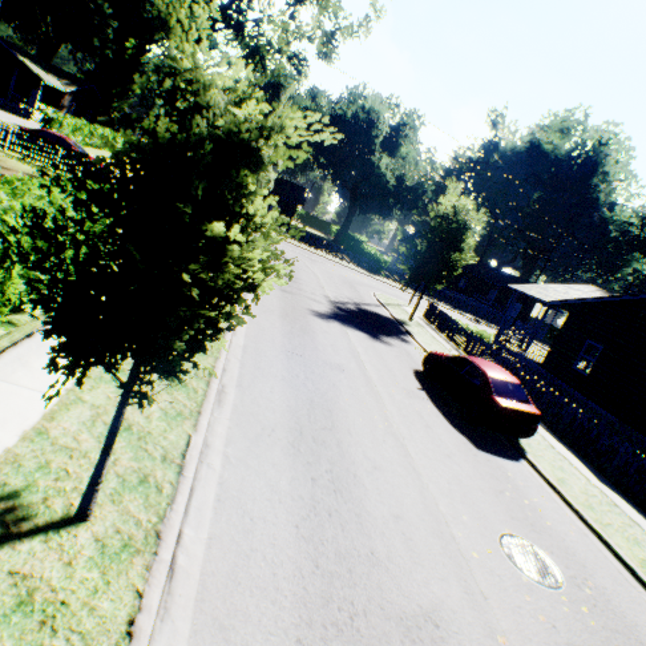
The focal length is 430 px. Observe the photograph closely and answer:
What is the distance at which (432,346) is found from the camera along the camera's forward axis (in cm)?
2116

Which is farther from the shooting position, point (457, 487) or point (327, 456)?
point (457, 487)

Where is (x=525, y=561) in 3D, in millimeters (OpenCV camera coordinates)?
(3519, 4095, 7371)

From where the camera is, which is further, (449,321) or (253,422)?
(449,321)

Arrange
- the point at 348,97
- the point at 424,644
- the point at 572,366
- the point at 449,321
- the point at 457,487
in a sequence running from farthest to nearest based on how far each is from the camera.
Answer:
the point at 348,97 > the point at 449,321 > the point at 572,366 > the point at 457,487 > the point at 424,644

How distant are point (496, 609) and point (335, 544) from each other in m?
2.45

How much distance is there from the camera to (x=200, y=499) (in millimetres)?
5820

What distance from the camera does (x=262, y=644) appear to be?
14.4 ft

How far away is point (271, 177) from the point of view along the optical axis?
4424 mm

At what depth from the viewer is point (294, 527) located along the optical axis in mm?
6003

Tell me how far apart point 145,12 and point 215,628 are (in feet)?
228

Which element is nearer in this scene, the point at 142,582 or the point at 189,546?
the point at 142,582

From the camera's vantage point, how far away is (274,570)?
5.22 meters

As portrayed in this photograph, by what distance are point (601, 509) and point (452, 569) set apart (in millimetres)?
6556

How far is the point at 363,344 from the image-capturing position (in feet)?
53.6

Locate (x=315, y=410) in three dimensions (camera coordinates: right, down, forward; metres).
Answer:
(-0.12, 1.91, 9.56)

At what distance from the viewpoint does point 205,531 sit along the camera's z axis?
17.6 ft

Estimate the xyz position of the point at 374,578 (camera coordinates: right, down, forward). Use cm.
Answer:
(69, 331, 569)

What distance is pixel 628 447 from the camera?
42.4ft

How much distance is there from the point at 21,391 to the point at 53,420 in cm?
77

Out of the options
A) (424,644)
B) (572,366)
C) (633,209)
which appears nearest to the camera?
(424,644)

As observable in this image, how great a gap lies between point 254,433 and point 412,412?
5.50m

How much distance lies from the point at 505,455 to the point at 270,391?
22.6 feet
